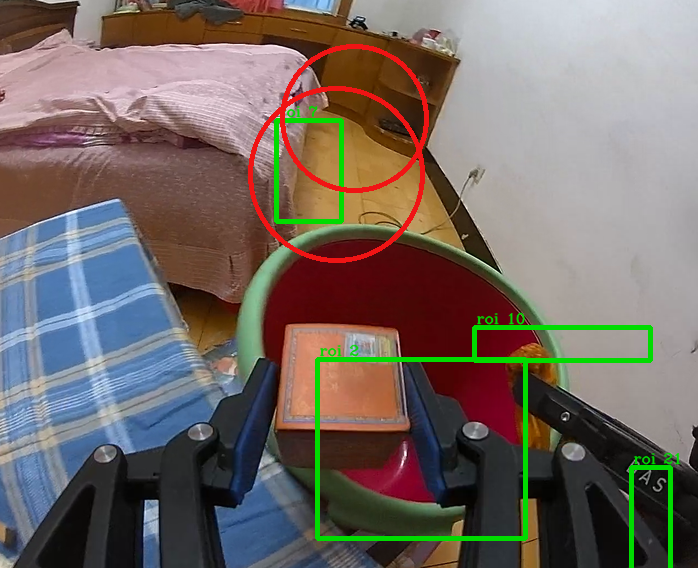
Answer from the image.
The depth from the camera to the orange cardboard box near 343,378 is 4.1 inches.
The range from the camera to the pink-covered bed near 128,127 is 21.6 inches.
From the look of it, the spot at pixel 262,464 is 6.2 inches from the camera.
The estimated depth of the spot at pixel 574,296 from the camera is 33.8 inches.
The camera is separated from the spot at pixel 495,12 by 51.7 inches.
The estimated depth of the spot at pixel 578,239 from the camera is 34.0 inches.
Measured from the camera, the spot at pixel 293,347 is 4.4 inches away.
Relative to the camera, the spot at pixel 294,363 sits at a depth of 4.2 inches.
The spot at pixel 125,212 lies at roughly 10.9 inches from the camera.
